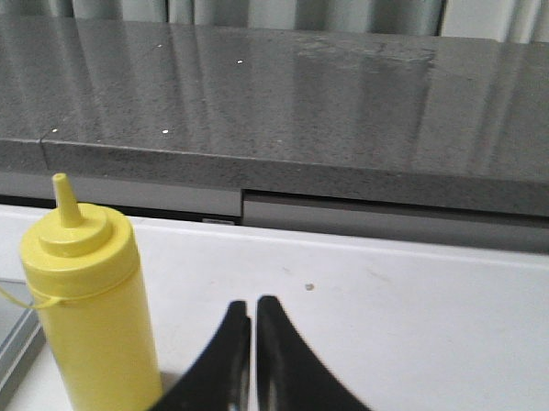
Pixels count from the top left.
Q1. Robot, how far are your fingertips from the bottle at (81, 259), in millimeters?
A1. 149 mm from the fingertips.

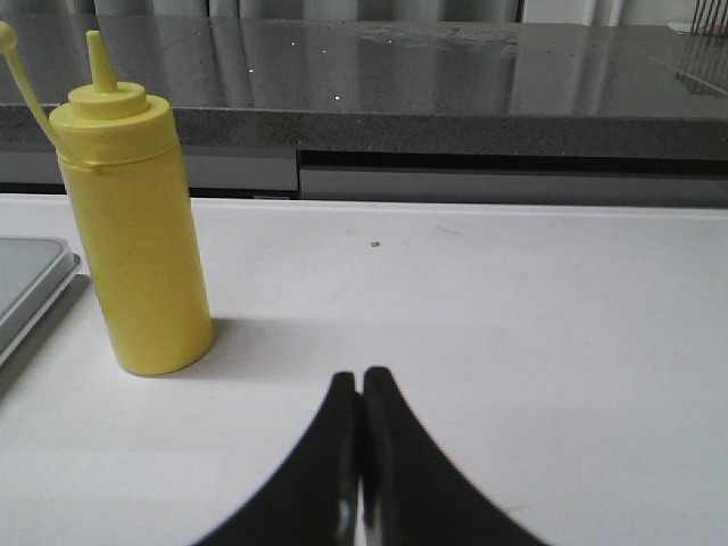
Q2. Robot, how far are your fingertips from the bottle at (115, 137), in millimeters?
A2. 222 mm from the fingertips.

